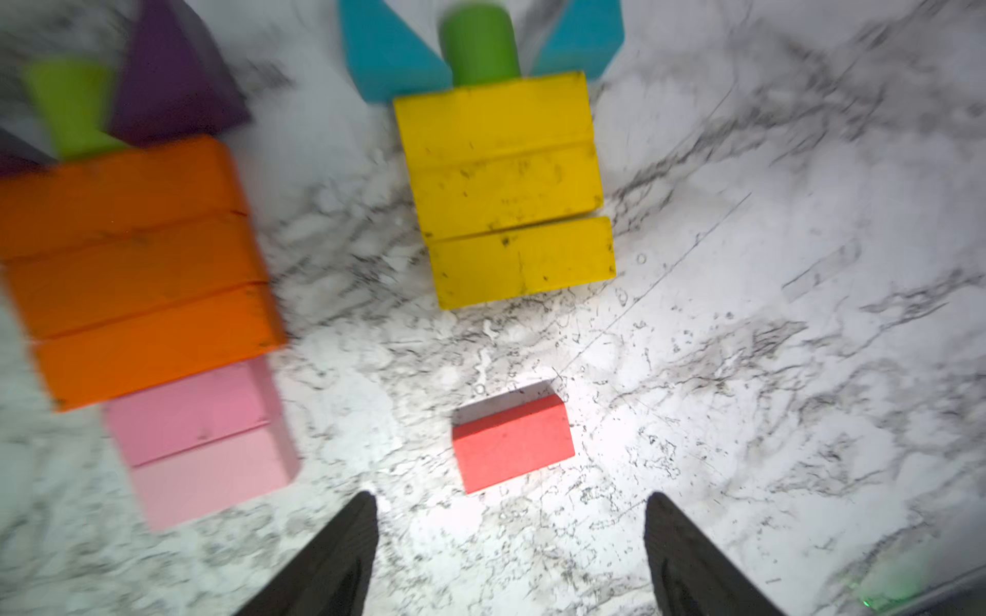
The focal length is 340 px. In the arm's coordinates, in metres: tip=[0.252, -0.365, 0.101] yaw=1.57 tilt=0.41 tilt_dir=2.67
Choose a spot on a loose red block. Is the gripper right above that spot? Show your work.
Loose red block: pixel (512, 442)
Where the gripper would land: (471, 399)
Offset right in the picture ≈ 0.019 m
Offset up in the picture ≈ -0.018 m
Picture right, in the arm's axes = (cos(yaw), sin(yaw)) = (cos(1.57), sin(1.57)) = (0.001, 1.000)
Picture up, in the arm's axes = (-sin(yaw), cos(yaw)) = (-1.000, 0.001)
Move = offset right × picture right + offset up × picture up = 0.019 × (0.001, 1.000) + (-0.018) × (-1.000, 0.001) = (0.018, 0.019) m
Goal = tip + move = (0.252, -0.365) + (0.018, 0.019) = (0.270, -0.346) m
Distance to move = √(0.018² + 0.019²) = 0.026 m
Lined up (within 0.02 m)? 0.026 ≥ 0.02, so no
